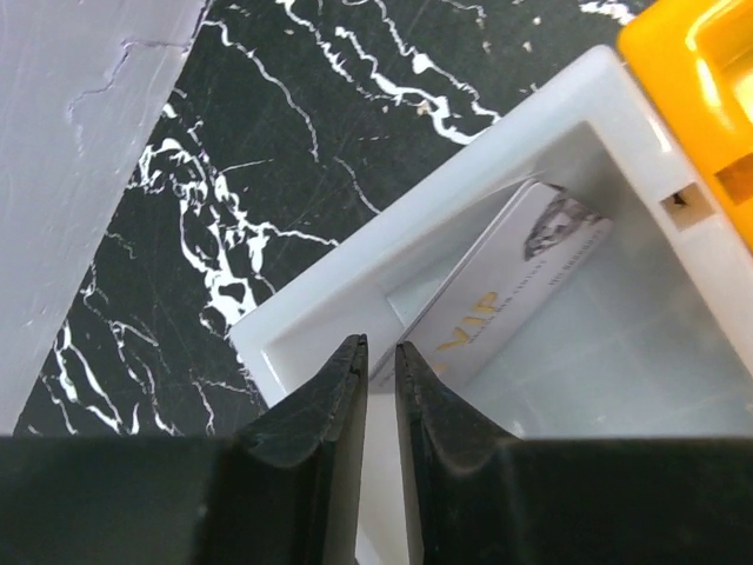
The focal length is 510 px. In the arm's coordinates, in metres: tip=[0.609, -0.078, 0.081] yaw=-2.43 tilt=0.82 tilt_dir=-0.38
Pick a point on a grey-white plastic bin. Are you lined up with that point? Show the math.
Grey-white plastic bin: at (661, 350)
Spot straight below the gripper: (446, 309)
Error right in the image ≈ 0.076 m
Error up in the image ≈ -0.006 m
Image right, in the arm's axes = (cos(yaw), sin(yaw)) = (cos(-2.43), sin(-2.43)) = (-0.757, -0.653)
Image up, in the arm's axes = (-sin(yaw), cos(yaw)) = (0.653, -0.757)
Move = error right × image right + error up × image up = 0.076 × (-0.757, -0.653) + (-0.006) × (0.653, -0.757) = (-0.061, -0.045) m
Target = tip + move = (0.609, -0.078) + (-0.061, -0.045) = (0.548, -0.123) m
Distance to move = √((-0.061)² + (-0.045)²) = 0.076 m
Lined up (within 0.02 m)? 0.076 ≥ 0.02, so no
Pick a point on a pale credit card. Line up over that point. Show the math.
Pale credit card: at (544, 234)
Spot straight below the gripper: (446, 309)
Error right in the image ≈ 0.042 m
Error up in the image ≈ 0.033 m
Image right, in the arm's axes = (cos(yaw), sin(yaw)) = (cos(-2.43), sin(-2.43)) = (-0.757, -0.653)
Image up, in the arm's axes = (-sin(yaw), cos(yaw)) = (0.653, -0.757)
Move = error right × image right + error up × image up = 0.042 × (-0.757, -0.653) + 0.033 × (0.653, -0.757) = (-0.010, -0.052) m
Target = tip + move = (0.609, -0.078) + (-0.010, -0.052) = (0.599, -0.130) m
Distance to move = √((-0.010)² + (-0.052)²) = 0.053 m
Already lined up (within 0.02 m)? 0.053 ≥ 0.02, so no
